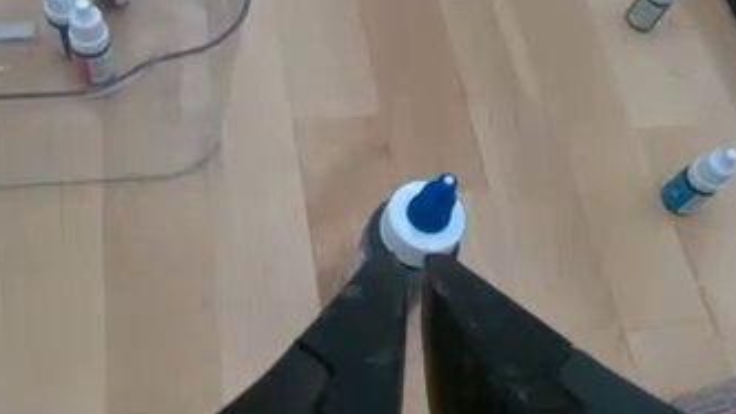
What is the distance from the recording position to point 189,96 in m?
0.278

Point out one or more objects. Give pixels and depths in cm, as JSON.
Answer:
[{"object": "blue-tipped bottle", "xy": [422, 218], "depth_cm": 23.9}]

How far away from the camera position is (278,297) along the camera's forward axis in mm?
310

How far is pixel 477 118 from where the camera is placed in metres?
0.374

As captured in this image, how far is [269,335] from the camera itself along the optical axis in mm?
303

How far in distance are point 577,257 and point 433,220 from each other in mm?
134

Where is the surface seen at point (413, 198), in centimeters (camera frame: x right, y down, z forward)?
(1.5, -0.3, 24.1)

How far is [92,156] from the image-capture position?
0.298m

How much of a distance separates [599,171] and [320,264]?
0.155 m

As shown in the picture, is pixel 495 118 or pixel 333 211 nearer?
pixel 333 211

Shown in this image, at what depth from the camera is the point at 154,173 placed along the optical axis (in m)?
0.326

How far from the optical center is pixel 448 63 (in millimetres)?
388

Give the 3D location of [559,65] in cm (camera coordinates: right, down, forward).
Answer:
(10.6, -7.9, 40.2)

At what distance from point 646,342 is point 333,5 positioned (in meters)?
0.234

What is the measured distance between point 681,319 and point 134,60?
0.955 feet

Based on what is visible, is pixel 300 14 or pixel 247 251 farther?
pixel 300 14

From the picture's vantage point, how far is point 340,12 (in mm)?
392

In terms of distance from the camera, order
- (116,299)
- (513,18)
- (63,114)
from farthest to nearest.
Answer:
(513,18), (116,299), (63,114)
